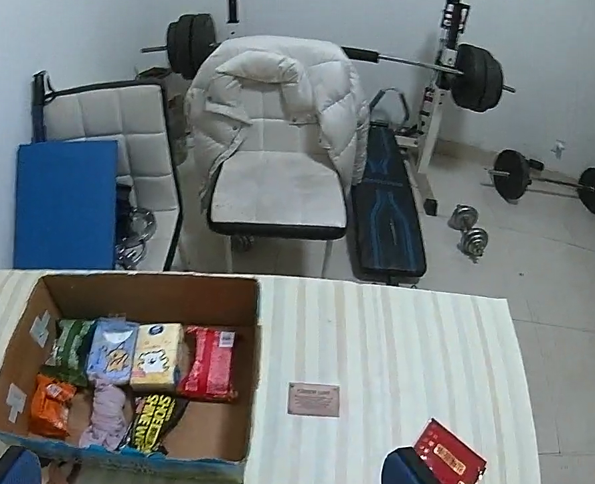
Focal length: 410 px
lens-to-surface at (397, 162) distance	76.1 inches
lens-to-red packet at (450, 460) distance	19.2 inches
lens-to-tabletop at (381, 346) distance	24.4 inches
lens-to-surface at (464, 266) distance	69.7 inches
